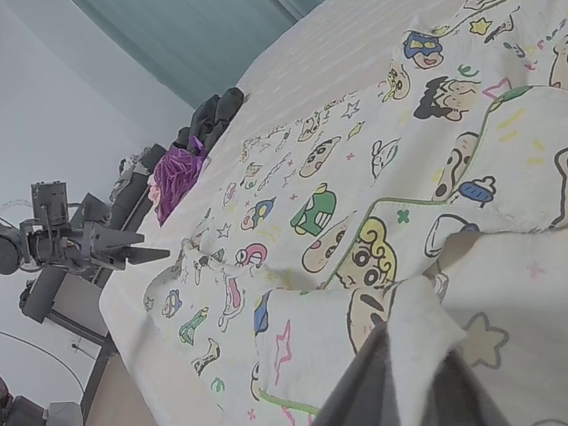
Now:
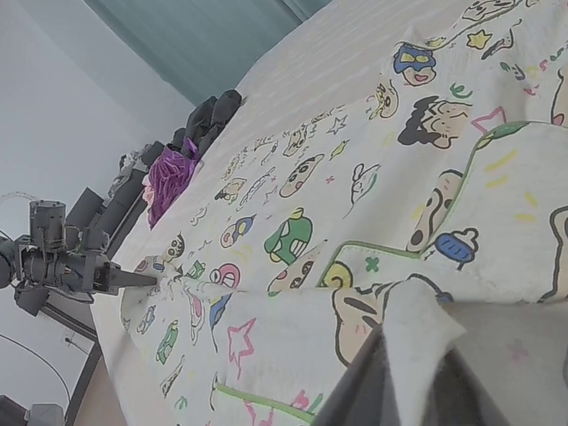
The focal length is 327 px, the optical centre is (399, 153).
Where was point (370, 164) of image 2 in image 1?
[387, 139]
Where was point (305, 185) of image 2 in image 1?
[325, 164]
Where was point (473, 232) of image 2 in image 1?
[490, 179]
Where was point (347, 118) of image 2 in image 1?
[360, 102]
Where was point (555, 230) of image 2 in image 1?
[559, 167]
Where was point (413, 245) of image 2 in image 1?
[438, 196]
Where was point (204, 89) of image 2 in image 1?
[203, 91]
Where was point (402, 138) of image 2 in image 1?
[418, 114]
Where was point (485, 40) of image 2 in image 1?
[486, 26]
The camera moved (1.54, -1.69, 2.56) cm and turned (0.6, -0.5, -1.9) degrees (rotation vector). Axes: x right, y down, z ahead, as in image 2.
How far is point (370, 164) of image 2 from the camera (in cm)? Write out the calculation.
Same point in image 1: (387, 139)
Lens distortion: small
With the camera's turn undone = (387, 139) rotated by (-0.6, 0.5, 1.9) degrees = (390, 142)
Shift in y = 142 - 164 = -22 px
Pixels from centre = 142 - 153 = -11 px
Depth = (focal length · move down - pixels from centre · move ahead) / shift = (327 · (-1.69) - (-11) · 2.56) / (-22) = (-552.63 - (-28.16)) / (-22) = -524.47 / (-22) = 23.8 cm
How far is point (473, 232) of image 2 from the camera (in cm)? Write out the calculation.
Same point in image 1: (490, 179)
Lens distortion: small
With the camera's turn undone = (490, 179) rotated by (-0.6, 0.5, 1.9) degrees = (492, 186)
Shift in y = 186 - 232 = -46 px
Pixels from centre = 186 - 153 = 33 px
Depth = (focal length · move down - pixels from centre · move ahead) / shift = (327 · (-1.69) - 33 · 2.56) / (-46) = (-552.63 - 84.48) / (-46) = -637.11 / (-46) = 13.9 cm
